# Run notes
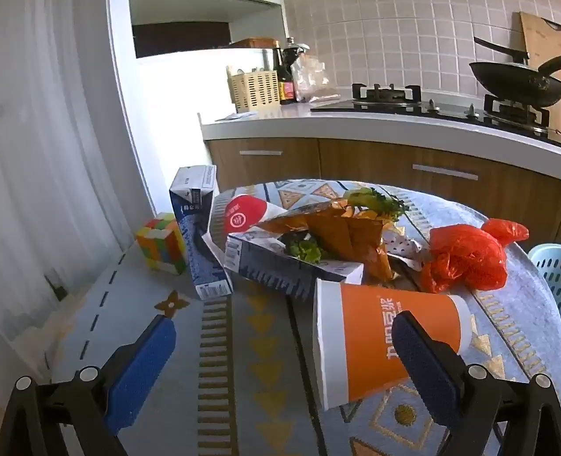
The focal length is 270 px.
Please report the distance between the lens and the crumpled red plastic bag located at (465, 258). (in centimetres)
around 22.0 cm

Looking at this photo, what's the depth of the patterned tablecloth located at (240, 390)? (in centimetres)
around 18.7 cm

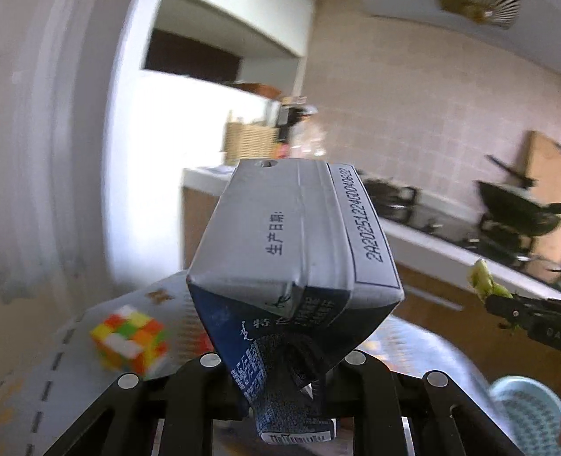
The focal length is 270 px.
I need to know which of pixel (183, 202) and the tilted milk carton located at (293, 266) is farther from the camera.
pixel (183, 202)

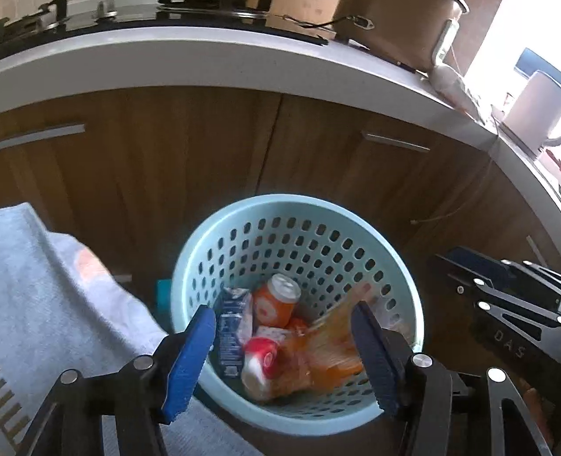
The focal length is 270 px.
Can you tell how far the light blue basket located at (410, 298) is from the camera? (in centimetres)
around 28.9 cm

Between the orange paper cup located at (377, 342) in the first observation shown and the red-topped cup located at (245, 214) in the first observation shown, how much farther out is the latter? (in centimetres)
around 19.0 cm

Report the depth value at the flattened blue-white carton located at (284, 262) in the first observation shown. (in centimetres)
around 24.2 cm

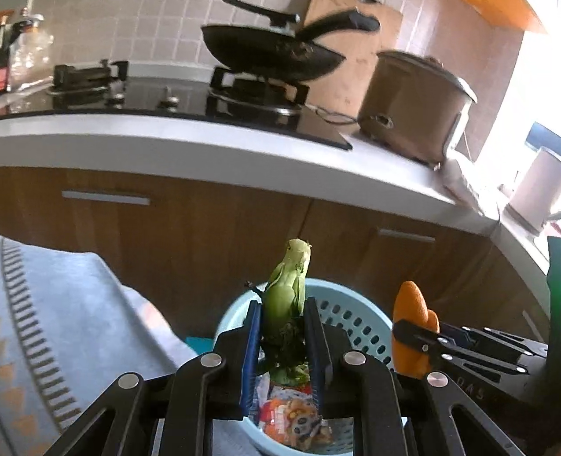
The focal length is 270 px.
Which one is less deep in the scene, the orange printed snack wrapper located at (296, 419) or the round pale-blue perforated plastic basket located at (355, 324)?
the orange printed snack wrapper

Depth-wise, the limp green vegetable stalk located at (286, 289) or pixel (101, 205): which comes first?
the limp green vegetable stalk located at (286, 289)

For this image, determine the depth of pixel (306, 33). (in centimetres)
around 32.5 cm

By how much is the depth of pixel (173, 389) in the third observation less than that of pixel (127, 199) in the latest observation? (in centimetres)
26.7 cm

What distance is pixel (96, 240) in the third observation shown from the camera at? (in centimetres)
around 38.1 cm

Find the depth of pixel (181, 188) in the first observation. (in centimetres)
around 21.0 cm

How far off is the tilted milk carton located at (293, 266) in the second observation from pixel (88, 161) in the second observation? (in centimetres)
around 74.4 cm

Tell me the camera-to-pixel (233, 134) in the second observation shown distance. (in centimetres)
around 81.6 cm

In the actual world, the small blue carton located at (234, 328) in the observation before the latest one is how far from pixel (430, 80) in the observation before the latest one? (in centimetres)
around 58.1 cm

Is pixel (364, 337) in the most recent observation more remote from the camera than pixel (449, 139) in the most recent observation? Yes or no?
no

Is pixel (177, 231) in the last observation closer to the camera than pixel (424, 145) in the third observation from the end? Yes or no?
yes

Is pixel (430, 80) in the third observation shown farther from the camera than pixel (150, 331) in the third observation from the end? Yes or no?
yes

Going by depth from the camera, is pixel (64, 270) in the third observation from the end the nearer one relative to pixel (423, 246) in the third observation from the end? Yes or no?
no

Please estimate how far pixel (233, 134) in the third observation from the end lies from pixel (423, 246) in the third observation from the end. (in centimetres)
around 64.0 cm

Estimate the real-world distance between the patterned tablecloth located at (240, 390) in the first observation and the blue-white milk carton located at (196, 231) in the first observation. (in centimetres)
around 14.3 cm

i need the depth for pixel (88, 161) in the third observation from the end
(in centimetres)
around 56.5 cm

